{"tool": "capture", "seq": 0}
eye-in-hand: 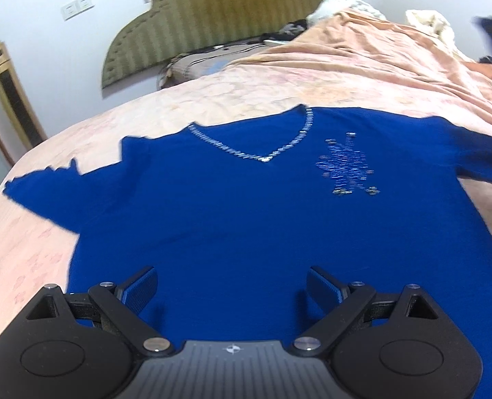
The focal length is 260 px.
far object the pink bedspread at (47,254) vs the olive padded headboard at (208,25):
the olive padded headboard
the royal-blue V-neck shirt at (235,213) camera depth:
24.0 centimeters
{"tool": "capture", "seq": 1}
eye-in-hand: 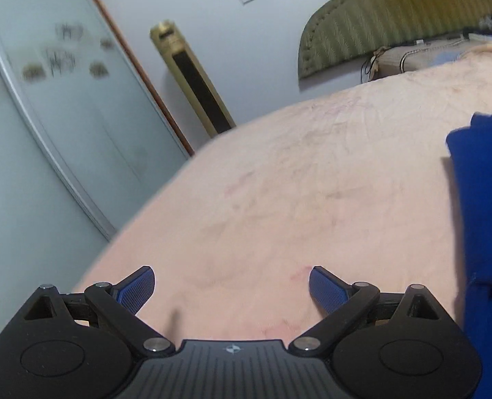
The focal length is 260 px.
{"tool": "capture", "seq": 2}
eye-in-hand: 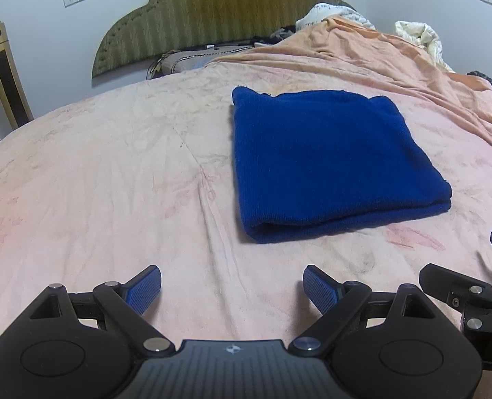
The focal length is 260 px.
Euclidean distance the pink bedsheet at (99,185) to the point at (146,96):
32.1 centimeters
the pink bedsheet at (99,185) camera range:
26.0 centimeters
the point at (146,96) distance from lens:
49.8 centimeters
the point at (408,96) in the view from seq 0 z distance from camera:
37.0 centimeters
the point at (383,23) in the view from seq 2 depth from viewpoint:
157.7 centimeters
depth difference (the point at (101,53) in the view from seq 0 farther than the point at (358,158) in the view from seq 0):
76.7 centimeters
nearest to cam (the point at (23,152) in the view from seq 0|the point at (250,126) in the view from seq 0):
the point at (250,126) in the view from seq 0
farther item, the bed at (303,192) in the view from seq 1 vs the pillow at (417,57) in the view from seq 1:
the pillow
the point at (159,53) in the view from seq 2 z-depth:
121.2 centimeters
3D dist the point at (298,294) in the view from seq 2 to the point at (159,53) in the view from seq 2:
147.6 centimeters
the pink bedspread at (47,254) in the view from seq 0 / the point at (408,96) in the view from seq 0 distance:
61.4 centimeters
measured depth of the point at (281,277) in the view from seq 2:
16.5 centimeters
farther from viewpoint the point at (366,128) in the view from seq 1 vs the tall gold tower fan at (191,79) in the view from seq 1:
the tall gold tower fan at (191,79) in the view from seq 1
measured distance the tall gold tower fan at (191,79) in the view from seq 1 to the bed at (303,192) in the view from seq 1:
97.0 centimeters
